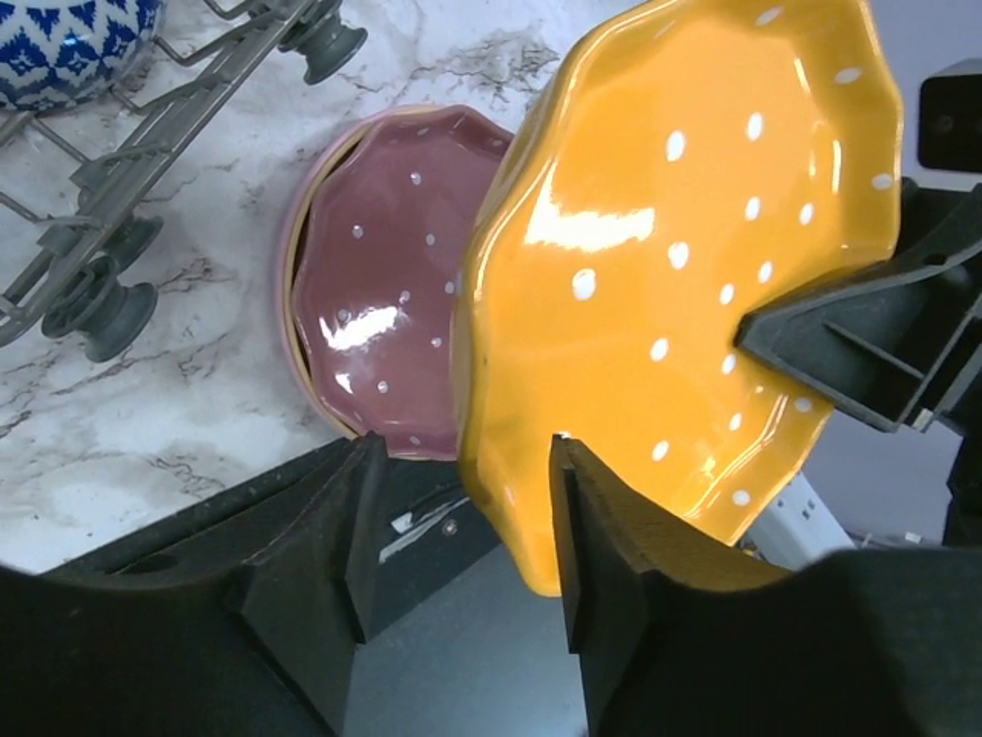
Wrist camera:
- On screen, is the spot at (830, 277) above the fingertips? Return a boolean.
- True.
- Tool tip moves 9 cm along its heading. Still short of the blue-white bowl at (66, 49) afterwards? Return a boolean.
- True
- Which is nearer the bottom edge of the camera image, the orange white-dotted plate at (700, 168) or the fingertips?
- The fingertips are closer to the bottom edge than the orange white-dotted plate at (700, 168).
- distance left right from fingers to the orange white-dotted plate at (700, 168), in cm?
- For the orange white-dotted plate at (700, 168): 6.7 cm to the right.
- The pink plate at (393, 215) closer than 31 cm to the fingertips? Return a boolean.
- True
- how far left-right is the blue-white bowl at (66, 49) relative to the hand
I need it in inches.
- Close to 5.1 in to the left.
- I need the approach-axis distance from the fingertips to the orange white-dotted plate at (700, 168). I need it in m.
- Approx. 0.079 m.
